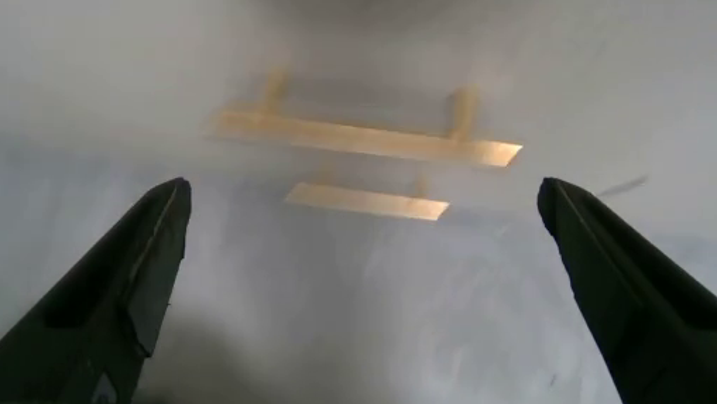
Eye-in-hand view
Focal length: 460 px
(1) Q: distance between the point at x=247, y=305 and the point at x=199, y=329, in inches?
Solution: 3.0 in
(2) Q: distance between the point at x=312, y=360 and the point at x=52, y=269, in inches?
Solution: 15.9 in
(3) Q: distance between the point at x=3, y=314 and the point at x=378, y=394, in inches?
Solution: 22.1 in
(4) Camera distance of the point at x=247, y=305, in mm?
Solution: 628 mm
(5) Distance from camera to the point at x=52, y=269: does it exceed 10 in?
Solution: yes
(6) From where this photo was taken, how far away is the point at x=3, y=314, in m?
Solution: 0.652 m
